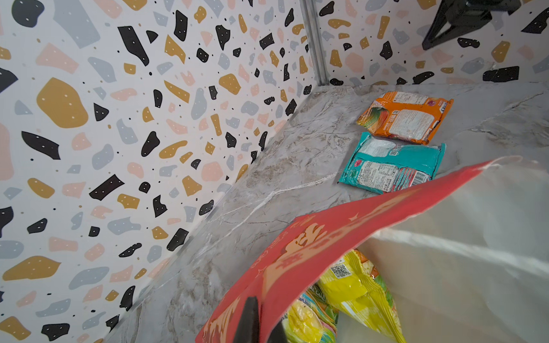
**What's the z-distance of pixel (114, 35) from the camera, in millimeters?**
Approx. 346 millimeters.

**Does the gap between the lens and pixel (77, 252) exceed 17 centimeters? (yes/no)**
Yes.

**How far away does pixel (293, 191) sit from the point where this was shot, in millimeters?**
Approx. 479 millimeters.

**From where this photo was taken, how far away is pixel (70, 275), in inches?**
Approx. 14 inches.

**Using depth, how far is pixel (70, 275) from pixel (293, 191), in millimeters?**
Approx. 441 millimeters.

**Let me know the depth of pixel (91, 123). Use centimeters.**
Approx. 34 centimeters.

